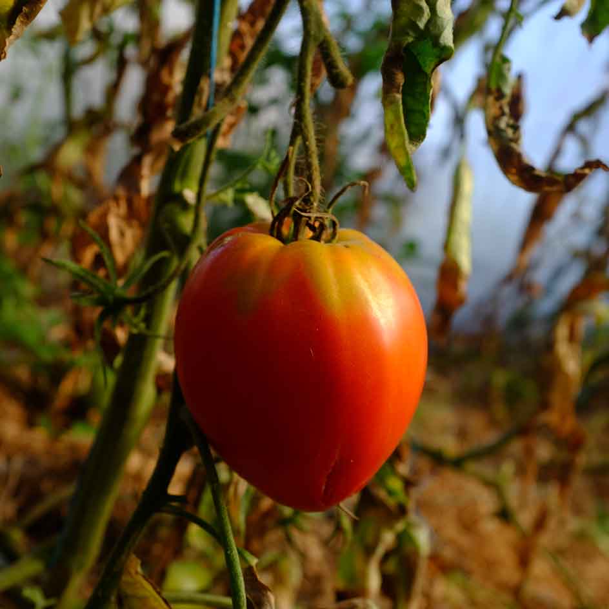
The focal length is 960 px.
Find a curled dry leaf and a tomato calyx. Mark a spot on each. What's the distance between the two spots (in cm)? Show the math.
Curled dry leaf: pixel (455, 253), depth ~ 38.6 cm
Tomato calyx: pixel (305, 213), depth ~ 28.2 cm
Offset across the image ~ 6.1 cm
Depth offset = 38.6 - 28.2 = 10.4 cm
Total distance = sqrt(offset across the image**2 + depth offset**2) = sqrt(6.1**2 + 10.4**2) = 12.1 cm
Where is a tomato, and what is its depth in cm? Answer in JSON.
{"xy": [300, 360], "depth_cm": 27.2}
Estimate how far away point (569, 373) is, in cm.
56.6
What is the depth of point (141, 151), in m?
0.399
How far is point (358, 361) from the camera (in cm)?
27.7
